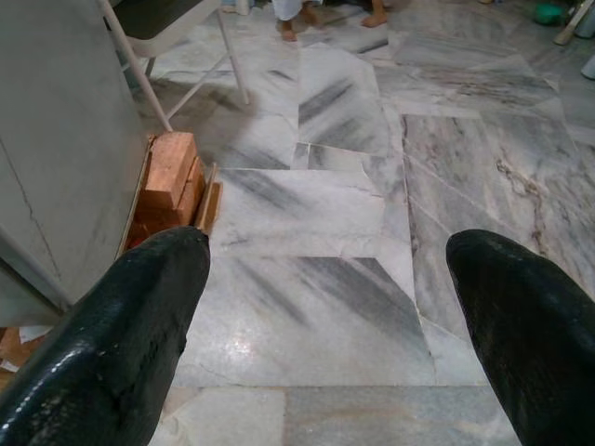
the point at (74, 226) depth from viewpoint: 574mm
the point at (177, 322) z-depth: 79mm
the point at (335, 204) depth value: 1105mm
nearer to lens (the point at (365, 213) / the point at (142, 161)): the point at (142, 161)
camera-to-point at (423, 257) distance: 1007mm
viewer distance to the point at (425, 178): 1196mm
